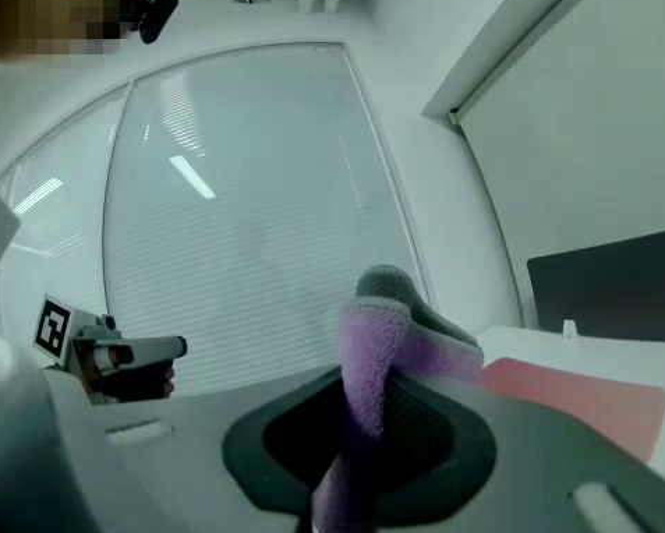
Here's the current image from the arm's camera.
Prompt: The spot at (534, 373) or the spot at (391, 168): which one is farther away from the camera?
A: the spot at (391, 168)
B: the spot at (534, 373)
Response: A: the spot at (391, 168)

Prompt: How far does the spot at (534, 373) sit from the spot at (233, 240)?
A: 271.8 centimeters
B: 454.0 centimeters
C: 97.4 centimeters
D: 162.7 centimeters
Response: C: 97.4 centimeters

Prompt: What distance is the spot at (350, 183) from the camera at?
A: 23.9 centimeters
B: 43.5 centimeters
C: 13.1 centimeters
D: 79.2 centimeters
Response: D: 79.2 centimeters

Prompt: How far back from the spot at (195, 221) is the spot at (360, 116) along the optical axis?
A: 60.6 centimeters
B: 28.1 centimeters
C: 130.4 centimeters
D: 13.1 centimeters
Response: D: 13.1 centimeters

